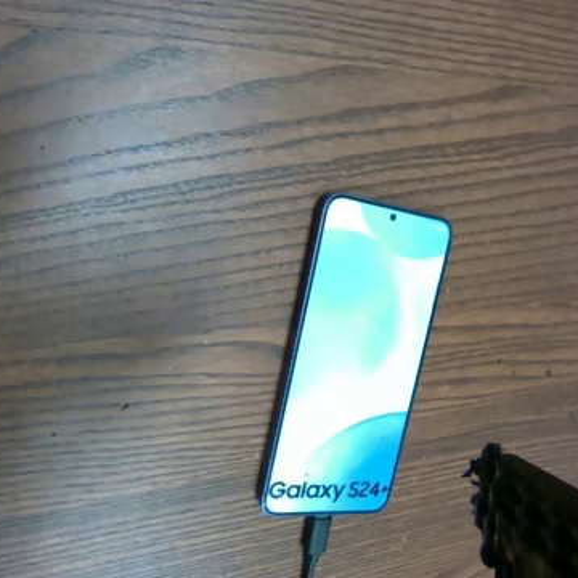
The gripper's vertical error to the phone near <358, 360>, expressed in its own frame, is 7.0 cm down.
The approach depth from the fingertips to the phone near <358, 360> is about 14.3 cm.
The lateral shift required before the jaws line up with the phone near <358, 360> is 6.1 cm to the right.
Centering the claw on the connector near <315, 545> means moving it 4.3 cm to the right and 16.5 cm down.
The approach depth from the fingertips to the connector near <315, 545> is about 11.4 cm.
